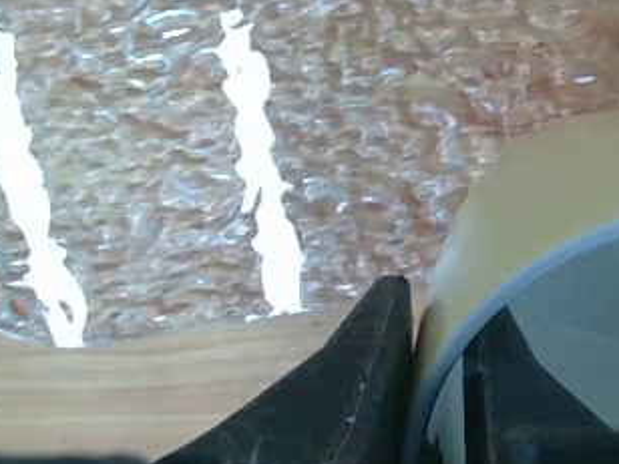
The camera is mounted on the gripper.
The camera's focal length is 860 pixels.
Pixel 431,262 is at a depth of 0.263 m.
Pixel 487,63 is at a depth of 0.237 m.
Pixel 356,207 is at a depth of 0.264 m.
